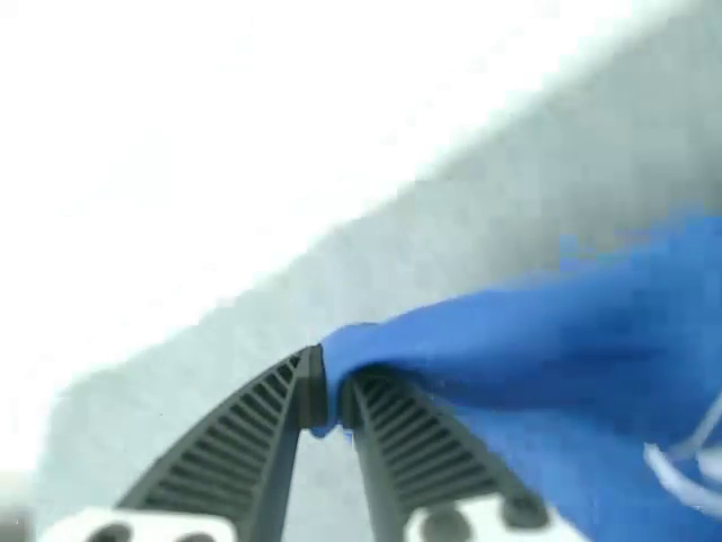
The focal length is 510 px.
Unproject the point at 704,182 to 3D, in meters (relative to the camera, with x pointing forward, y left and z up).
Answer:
(0.297, -0.201, 0.052)

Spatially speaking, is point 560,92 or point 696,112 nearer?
point 696,112

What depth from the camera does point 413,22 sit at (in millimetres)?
384

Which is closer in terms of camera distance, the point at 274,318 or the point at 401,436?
the point at 401,436

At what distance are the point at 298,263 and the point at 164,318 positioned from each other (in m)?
0.155

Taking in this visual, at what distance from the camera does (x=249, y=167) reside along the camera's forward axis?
43.8 cm

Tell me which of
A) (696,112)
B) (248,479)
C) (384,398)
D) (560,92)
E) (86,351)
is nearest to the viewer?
(248,479)

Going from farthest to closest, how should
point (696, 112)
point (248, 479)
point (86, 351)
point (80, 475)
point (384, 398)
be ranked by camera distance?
1. point (86, 351)
2. point (80, 475)
3. point (696, 112)
4. point (384, 398)
5. point (248, 479)

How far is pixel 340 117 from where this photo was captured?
41.8cm

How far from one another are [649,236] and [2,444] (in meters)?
0.629

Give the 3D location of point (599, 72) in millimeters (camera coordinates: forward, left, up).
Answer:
(353, -166, 137)

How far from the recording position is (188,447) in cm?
9.3

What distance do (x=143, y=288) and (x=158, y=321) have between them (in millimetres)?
38

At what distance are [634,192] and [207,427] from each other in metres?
0.304

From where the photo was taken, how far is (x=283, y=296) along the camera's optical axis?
0.422m

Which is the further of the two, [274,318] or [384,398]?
[274,318]

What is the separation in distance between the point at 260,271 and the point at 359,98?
0.552 feet

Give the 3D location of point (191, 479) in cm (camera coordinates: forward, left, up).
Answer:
(8.6, 2.8, -3.5)

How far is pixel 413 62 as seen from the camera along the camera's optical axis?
0.401 metres

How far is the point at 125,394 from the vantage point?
1.549 feet

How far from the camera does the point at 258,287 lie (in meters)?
0.441

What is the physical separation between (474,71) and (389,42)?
0.227 feet

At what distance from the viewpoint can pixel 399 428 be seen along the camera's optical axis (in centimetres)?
10.1
